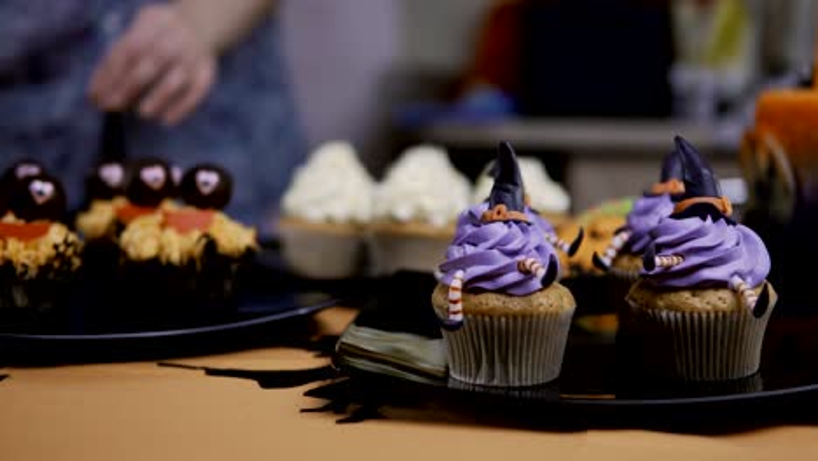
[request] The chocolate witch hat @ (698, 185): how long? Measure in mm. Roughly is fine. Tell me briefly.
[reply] around 44 millimeters
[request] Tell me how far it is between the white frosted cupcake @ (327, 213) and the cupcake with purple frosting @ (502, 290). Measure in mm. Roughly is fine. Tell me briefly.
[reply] ~332 millimeters
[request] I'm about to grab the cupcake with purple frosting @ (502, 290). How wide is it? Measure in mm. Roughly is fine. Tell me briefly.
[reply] I'd estimate 66 millimeters.
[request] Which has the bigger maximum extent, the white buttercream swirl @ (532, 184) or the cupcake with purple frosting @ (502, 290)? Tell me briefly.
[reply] The cupcake with purple frosting, I'd say.
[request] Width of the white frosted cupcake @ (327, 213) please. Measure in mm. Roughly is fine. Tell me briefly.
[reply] 60 millimeters, roughly.
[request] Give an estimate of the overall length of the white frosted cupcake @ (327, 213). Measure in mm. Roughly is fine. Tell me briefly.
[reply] Around 95 millimeters long.
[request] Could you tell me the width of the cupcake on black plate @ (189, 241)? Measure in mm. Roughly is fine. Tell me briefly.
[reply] 70 millimeters, roughly.
